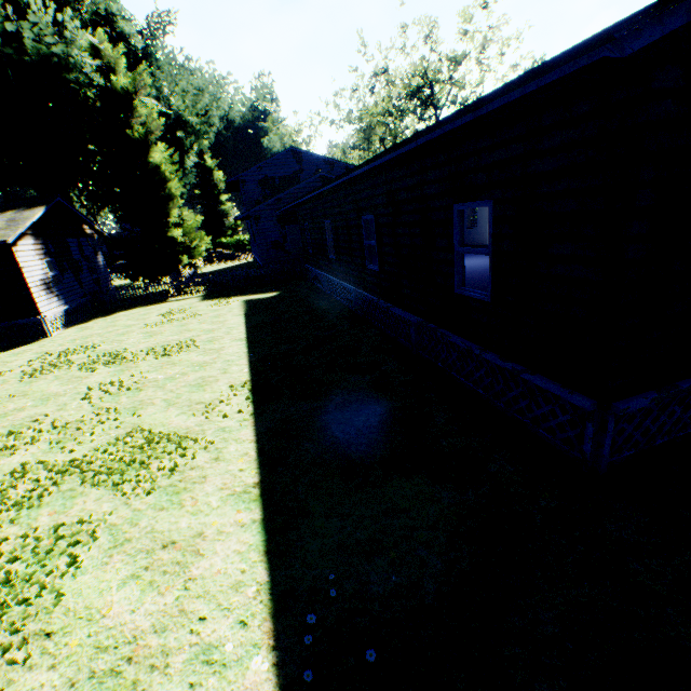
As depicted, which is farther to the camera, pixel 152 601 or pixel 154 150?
pixel 154 150

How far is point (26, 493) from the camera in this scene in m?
5.73

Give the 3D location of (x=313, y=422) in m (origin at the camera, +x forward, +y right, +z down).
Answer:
(6.65, -0.61, 1.49)

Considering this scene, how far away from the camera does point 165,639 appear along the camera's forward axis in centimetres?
336

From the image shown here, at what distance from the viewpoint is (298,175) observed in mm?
33000

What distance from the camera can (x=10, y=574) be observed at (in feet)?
13.9

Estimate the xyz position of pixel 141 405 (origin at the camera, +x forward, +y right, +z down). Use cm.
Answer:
(832, -490, 144)

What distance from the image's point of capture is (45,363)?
12641mm

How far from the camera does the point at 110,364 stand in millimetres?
11531

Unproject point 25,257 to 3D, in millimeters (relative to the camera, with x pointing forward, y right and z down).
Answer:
(15875, -14709, -4043)

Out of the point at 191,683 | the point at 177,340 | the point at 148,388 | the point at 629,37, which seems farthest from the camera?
the point at 177,340

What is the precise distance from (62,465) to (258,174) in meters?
31.5

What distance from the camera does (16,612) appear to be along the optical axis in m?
3.81

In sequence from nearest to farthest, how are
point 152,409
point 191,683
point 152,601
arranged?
point 191,683 < point 152,601 < point 152,409

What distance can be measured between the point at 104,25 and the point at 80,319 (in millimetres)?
27876

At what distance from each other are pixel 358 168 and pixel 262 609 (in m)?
7.03

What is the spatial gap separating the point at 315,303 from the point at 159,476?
37.3ft

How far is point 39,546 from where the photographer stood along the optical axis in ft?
15.2

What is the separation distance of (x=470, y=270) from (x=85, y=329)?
18401 millimetres

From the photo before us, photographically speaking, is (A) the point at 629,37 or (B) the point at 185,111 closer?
(A) the point at 629,37

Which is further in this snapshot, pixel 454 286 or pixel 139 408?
pixel 139 408

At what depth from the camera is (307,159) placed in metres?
32.8

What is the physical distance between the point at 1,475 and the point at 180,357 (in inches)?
214
